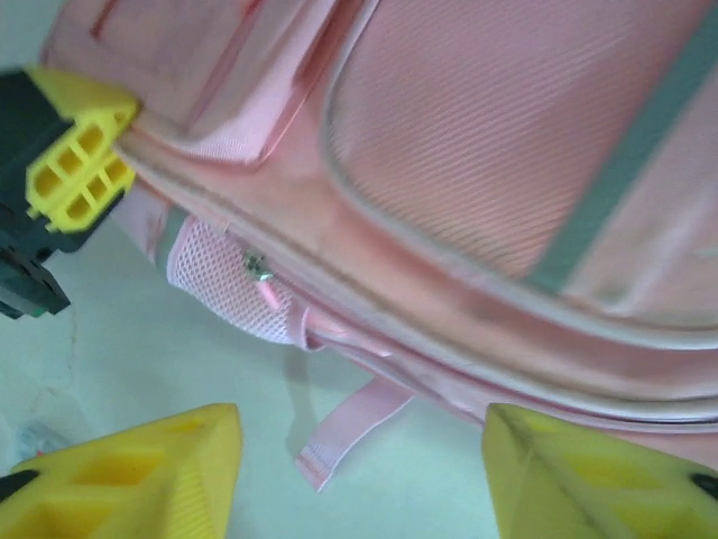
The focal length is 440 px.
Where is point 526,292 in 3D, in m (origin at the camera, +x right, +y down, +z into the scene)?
(0.048, 0.006, 0.124)

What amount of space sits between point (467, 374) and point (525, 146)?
0.076 m

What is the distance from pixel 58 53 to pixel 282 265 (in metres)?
0.181

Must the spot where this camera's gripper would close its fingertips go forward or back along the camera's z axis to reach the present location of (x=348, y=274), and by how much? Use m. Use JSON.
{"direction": "forward", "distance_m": 0.059}

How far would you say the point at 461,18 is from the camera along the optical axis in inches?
5.49

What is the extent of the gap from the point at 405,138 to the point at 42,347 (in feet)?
1.435

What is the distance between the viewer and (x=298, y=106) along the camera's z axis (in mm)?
173

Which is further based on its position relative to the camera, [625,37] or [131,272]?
[131,272]

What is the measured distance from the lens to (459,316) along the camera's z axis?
14.2 centimetres

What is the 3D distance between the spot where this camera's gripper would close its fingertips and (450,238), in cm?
6.6

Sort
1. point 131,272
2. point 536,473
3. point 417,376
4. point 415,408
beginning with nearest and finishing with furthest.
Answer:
point 536,473, point 417,376, point 415,408, point 131,272

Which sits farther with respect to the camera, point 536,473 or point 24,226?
point 24,226

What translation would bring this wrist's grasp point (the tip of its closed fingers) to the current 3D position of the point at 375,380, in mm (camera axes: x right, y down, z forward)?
(10, 34, 175)

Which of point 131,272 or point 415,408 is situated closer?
point 415,408

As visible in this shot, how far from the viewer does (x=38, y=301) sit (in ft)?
0.616

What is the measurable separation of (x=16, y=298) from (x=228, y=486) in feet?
0.493

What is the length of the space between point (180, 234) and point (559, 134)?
0.166 meters

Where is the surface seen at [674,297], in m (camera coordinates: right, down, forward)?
(0.082, 0.007, 0.112)

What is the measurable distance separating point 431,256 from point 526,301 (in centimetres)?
3.1

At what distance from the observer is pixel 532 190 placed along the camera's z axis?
0.126 meters

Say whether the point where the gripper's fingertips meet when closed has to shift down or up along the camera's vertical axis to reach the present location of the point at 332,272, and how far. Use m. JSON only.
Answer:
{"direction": "up", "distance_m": 0.033}

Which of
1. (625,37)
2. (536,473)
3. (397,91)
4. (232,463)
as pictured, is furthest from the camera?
(397,91)

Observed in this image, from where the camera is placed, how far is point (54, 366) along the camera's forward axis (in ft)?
1.344

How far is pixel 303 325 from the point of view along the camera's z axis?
202 mm

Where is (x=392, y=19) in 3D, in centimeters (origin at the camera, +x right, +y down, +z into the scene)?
(1.2, -8.7, 15.2)

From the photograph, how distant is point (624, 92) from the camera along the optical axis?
0.386 feet

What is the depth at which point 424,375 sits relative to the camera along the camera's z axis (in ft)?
0.575
